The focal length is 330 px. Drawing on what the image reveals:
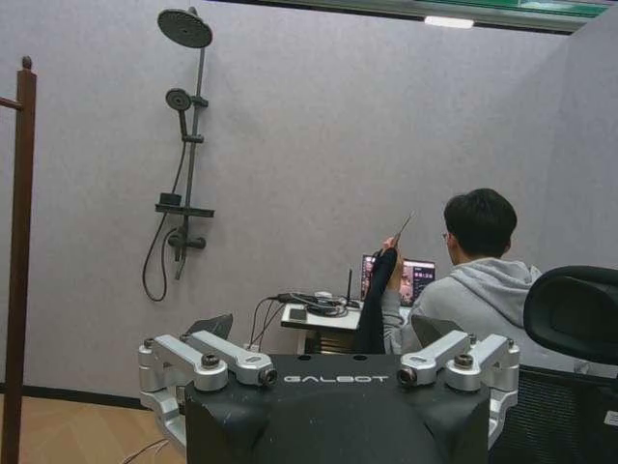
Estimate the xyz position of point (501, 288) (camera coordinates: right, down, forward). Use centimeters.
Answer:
(50.6, 15.0, 86.3)

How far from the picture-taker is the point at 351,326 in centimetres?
135.8

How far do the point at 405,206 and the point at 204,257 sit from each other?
1.123m

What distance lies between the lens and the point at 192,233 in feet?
5.919

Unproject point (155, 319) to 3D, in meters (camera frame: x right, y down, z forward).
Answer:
(-0.833, 0.487, 1.822)

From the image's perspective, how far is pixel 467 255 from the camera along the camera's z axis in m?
1.010

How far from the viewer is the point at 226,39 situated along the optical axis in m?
1.758

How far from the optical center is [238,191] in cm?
179.5

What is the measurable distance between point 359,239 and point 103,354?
5.097 ft

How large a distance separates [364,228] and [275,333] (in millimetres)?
742

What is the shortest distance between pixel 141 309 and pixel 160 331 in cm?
15.8

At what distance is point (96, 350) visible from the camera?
182.7 centimetres

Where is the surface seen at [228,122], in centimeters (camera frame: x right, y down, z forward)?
(-42.3, -58.2, 178.0)

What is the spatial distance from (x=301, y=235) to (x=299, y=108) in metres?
0.676

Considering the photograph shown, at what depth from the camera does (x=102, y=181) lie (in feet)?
5.873

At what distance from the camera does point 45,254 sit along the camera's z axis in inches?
70.72

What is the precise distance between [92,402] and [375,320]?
1787 mm

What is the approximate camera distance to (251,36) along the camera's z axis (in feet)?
5.764
